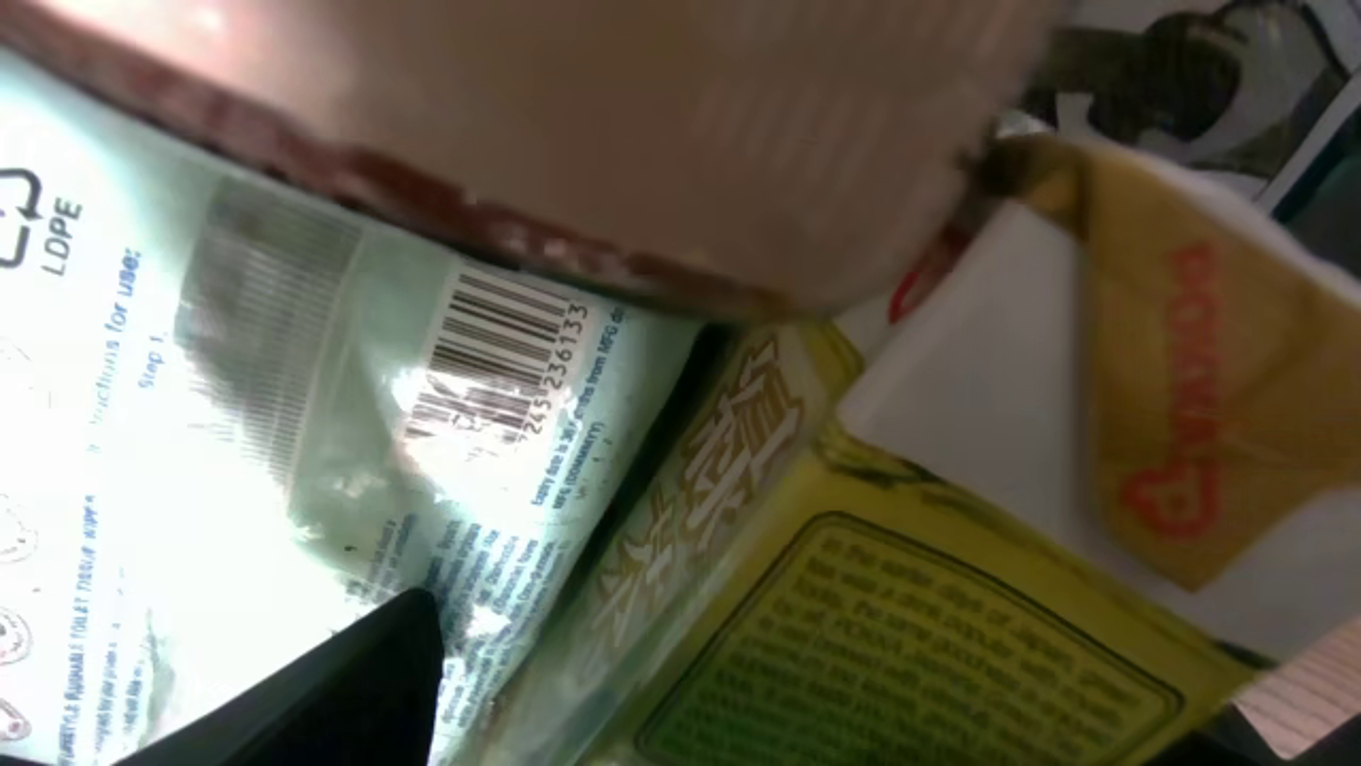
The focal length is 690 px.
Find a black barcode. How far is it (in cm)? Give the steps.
Location: (483, 392)
Endpoints: (433, 350), (542, 385)
Size in pixels = √((542 − 433)² + (385 − 350)²) = 114 px
Actual size ≈ 1.2 cm
Distance from the camera = focal length × actual size / size in pixels = 690 × 1.2 / 114 = 7.3 cm
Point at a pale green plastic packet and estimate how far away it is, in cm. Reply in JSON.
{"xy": [328, 413], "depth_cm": 7.5}
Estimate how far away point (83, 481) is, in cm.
7.7
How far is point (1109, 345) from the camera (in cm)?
4.6
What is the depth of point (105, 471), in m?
0.076
